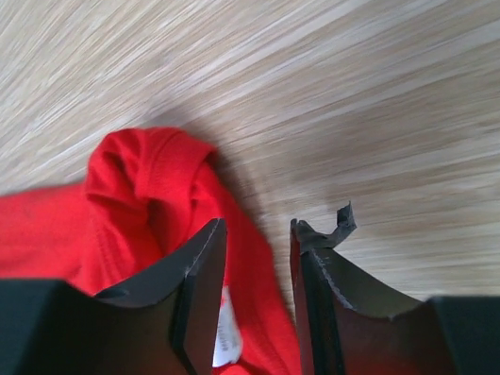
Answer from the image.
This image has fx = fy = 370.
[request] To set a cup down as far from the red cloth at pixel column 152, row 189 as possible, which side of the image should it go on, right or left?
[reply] right
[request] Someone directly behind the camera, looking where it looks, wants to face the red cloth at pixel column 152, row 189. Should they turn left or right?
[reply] left
